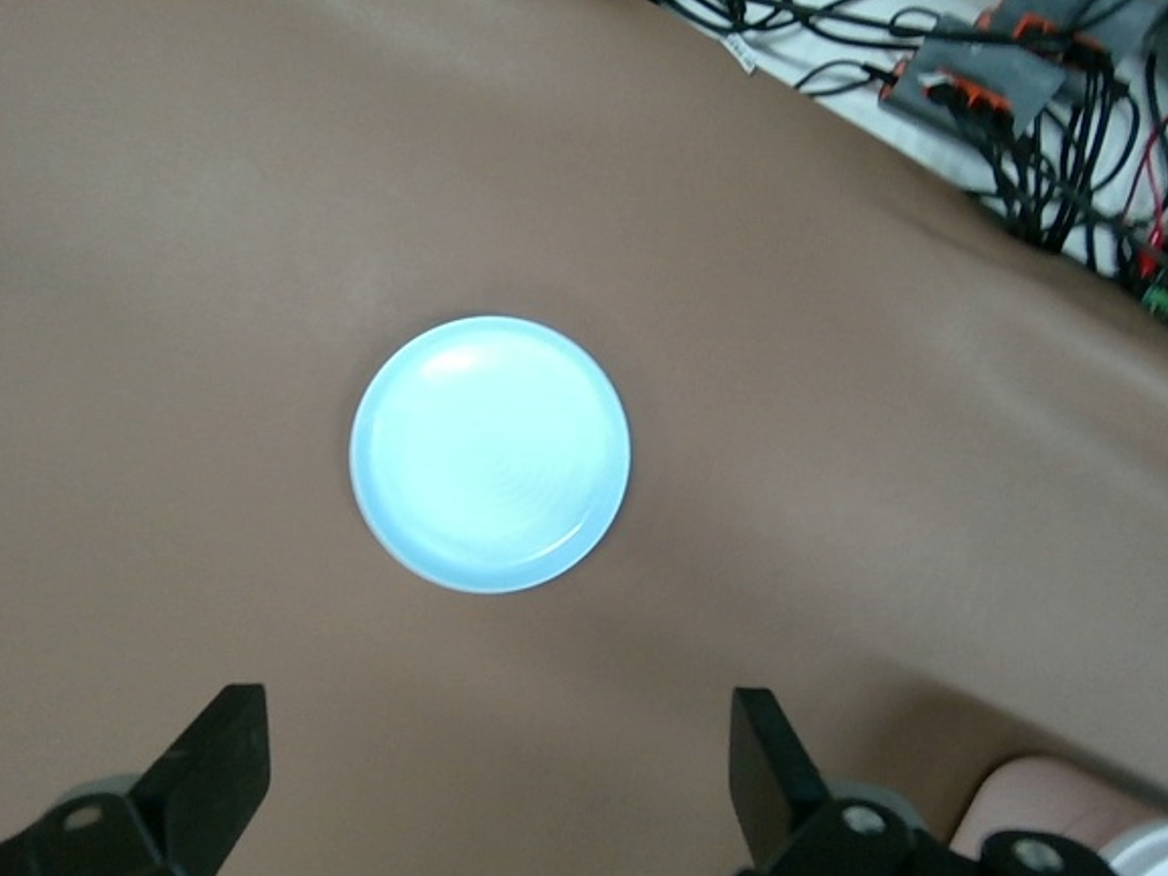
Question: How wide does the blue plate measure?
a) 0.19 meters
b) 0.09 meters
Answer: a

